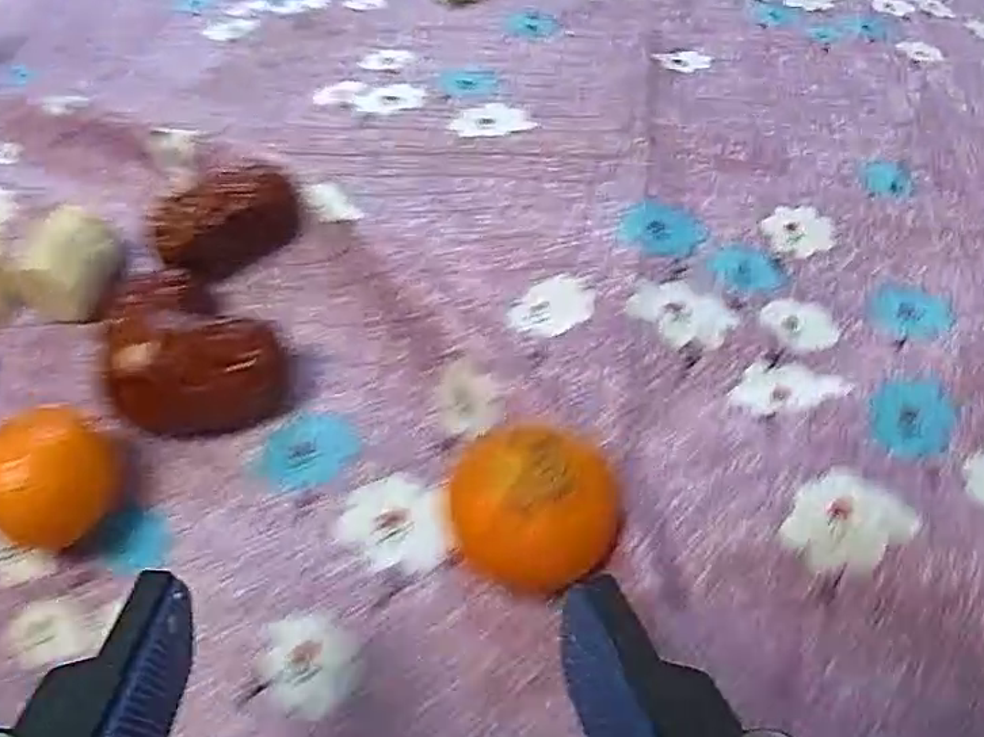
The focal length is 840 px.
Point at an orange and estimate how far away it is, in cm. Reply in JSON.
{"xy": [536, 503], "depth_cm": 14.4}
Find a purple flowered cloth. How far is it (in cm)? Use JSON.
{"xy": [972, 306], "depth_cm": 17.8}
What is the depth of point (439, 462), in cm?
18.4
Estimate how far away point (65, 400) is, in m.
0.222
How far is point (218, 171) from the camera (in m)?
0.262
